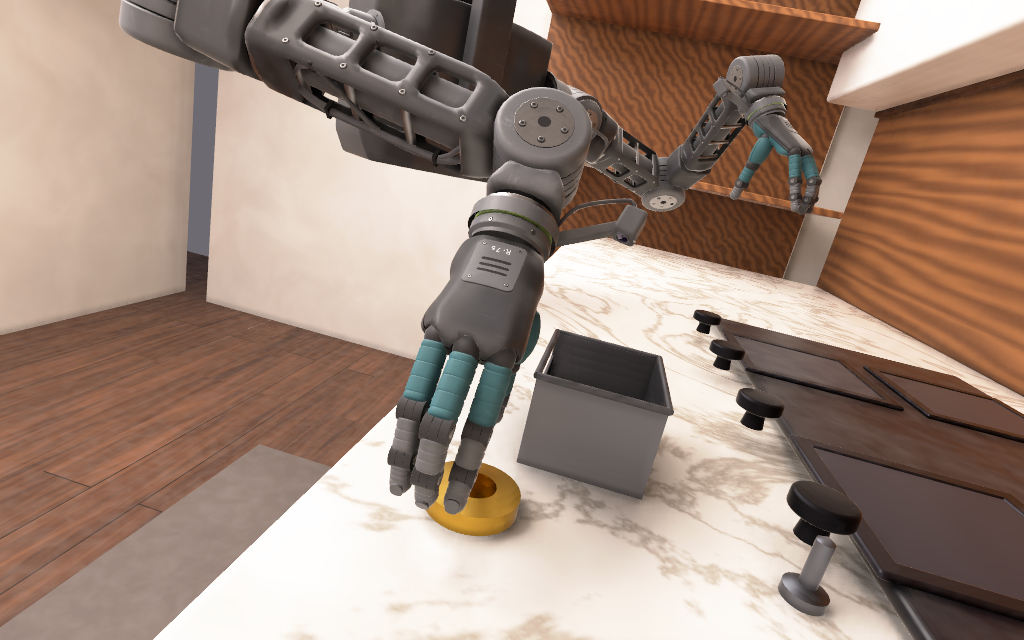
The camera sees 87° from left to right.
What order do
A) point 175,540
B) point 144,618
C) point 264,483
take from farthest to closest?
1. point 264,483
2. point 175,540
3. point 144,618

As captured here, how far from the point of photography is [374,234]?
9.351 ft

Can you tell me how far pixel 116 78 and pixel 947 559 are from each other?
3252 mm

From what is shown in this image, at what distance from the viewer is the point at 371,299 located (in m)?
2.94

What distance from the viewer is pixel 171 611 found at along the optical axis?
1.24m

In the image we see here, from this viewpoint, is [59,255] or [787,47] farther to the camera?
[59,255]

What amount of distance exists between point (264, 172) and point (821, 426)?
2.95 meters

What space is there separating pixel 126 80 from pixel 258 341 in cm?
134.9

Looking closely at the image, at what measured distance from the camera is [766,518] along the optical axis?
0.46 metres

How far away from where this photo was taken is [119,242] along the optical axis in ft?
8.95

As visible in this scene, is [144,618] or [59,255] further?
[59,255]

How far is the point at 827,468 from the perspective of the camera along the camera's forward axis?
515 mm

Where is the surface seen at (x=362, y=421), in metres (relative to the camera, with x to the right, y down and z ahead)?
(-0.614, 0.417, 2.239)

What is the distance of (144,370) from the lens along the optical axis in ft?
7.42

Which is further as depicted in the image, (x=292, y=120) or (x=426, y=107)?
(x=292, y=120)

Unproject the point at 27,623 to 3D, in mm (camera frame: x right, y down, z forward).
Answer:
(-1015, 636, 1141)

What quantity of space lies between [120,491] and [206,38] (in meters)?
1.62

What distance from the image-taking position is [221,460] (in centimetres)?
180.9

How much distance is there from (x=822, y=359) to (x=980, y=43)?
0.90m

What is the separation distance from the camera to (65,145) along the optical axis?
2349 mm

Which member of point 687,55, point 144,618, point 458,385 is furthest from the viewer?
point 687,55

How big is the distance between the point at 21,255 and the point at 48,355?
0.46 m

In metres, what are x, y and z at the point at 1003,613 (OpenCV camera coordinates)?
(0.327, 0.195, 0.363)
